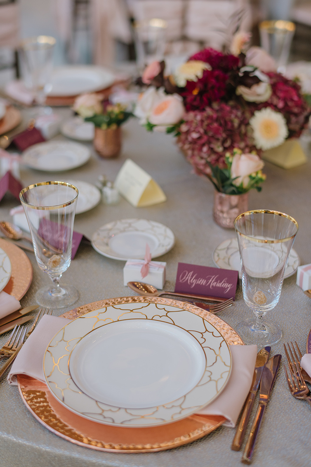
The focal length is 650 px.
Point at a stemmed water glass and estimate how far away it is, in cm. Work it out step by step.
Pixel: (263, 269)
Edges: (258, 346), (266, 210)
Size in the image = sqrt((266 - 258)^2 + (346 - 210)^2) = 136 px
Actual size: about 21.0 cm
Depth = focal length * actual size / size in the image = 650 * 21.0 / 136 = 100.4 cm
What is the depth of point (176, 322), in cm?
99.7
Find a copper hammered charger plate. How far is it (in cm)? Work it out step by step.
Pixel: (120, 434)
Edges: (40, 421), (241, 343)
Size in the image = sqrt((241 - 40)^2 + (421 - 343)^2) = 216 px
Actual size: about 28.7 cm
Depth = focal length * actual size / size in the image = 650 * 28.7 / 216 = 86.4 cm
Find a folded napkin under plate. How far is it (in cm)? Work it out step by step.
Pixel: (216, 407)
Edges: (23, 349), (250, 387)
Size in the image = sqrt((250 - 23)^2 + (387 - 349)^2) = 230 px
Actual size: about 32.8 cm
Depth = focal length * actual size / size in the image = 650 * 32.8 / 230 = 92.7 cm
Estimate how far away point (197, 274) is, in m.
1.121
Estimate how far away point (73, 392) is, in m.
0.879
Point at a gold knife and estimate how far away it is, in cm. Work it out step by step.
Pixel: (262, 404)
Edges: (245, 462), (277, 354)
Size in the image = sqrt((277 - 245)^2 + (462 - 354)^2) = 113 px
Actual size: about 15.9 cm
Depth = focal length * actual size / size in the image = 650 * 15.9 / 113 = 91.5 cm
